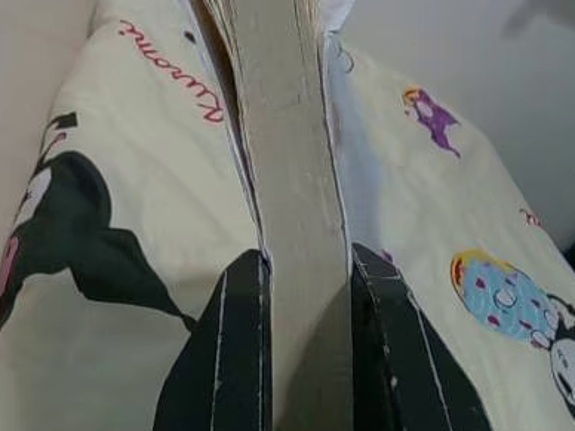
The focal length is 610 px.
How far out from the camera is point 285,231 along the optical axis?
0.10 m

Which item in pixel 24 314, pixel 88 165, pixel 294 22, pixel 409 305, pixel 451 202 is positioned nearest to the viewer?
pixel 409 305

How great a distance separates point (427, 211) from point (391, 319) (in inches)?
24.35

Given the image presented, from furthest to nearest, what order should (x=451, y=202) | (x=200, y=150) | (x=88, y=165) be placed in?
(x=451, y=202) > (x=200, y=150) > (x=88, y=165)

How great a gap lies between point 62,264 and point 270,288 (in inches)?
10.54

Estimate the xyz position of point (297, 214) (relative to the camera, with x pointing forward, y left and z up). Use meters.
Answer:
(0.099, -0.001, 0.000)

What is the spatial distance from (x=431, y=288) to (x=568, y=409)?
6.20 inches

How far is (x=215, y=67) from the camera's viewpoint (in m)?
0.12

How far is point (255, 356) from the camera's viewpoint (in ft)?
0.25

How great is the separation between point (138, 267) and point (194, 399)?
0.31 meters

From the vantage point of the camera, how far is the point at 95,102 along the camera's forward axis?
0.47 m

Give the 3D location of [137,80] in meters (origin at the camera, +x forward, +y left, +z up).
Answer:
(0.532, 0.136, 0.122)

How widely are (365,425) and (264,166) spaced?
0.05m

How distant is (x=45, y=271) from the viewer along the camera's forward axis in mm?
322

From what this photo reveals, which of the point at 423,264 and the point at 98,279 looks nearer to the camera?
the point at 98,279

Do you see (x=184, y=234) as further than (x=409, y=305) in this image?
Yes

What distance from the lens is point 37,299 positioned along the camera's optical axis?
30.8 cm

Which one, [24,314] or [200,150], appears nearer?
[24,314]

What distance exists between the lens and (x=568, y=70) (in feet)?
3.18

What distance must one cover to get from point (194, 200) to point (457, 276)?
0.966 feet

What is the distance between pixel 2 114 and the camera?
0.47m

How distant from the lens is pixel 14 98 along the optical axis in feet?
1.62

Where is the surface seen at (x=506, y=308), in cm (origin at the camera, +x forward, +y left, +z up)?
(61.6, -22.0, -9.4)
